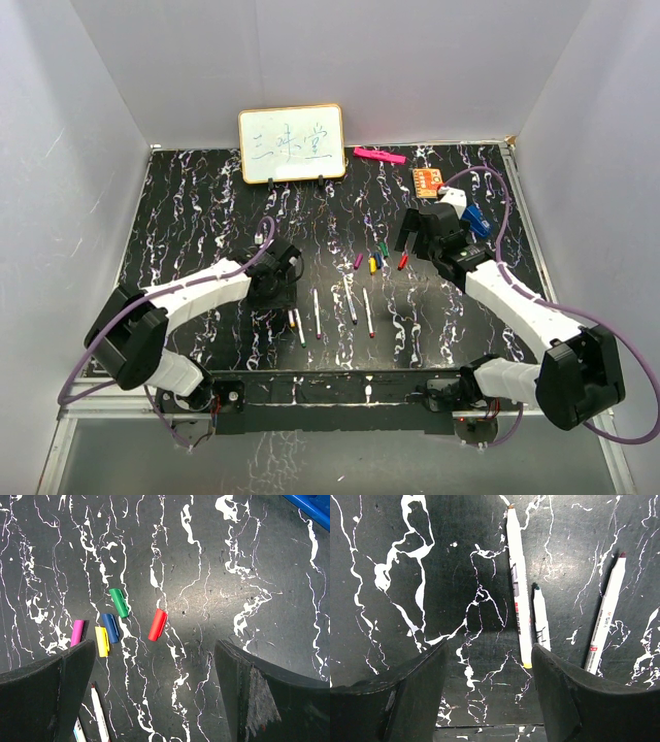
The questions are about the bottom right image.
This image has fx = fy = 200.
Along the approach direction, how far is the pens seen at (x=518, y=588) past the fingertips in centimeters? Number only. 2.6
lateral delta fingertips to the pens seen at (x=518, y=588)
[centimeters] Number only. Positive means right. 2.0
